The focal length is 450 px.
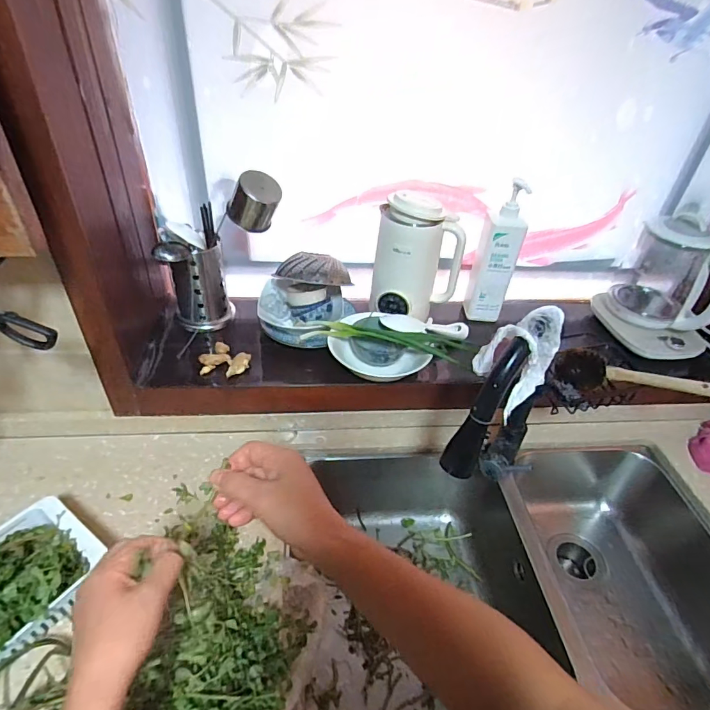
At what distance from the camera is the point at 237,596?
0.58 meters

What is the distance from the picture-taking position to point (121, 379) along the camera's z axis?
73.2 centimetres

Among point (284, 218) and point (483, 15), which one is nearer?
point (483, 15)

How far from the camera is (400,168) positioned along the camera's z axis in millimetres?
832

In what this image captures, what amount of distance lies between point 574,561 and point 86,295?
3.246ft

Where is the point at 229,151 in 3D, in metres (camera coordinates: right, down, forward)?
(-0.220, -0.359, 0.790)

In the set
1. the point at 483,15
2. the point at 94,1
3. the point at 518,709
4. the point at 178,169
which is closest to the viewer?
the point at 518,709

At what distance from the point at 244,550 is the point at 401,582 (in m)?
0.39

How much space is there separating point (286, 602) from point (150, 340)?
1.653 ft

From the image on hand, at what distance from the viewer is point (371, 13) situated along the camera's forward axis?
26.79 inches

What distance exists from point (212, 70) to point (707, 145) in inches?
34.67

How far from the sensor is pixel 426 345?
78.5 cm

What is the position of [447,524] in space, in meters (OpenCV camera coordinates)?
(0.190, 0.348, 0.923)

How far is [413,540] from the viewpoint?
0.91 m

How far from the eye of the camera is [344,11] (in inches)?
26.66

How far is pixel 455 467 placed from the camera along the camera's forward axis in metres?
0.57

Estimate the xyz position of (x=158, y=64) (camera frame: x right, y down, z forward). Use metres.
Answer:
(-0.304, -0.451, 0.696)

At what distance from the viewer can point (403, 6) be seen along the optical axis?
67.4cm

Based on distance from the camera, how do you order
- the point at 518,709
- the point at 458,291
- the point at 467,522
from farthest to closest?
1. the point at 458,291
2. the point at 467,522
3. the point at 518,709

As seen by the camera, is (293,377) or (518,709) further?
(293,377)

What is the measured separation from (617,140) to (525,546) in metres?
0.73

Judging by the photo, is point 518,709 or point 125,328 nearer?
point 518,709

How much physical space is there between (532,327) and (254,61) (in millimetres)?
591
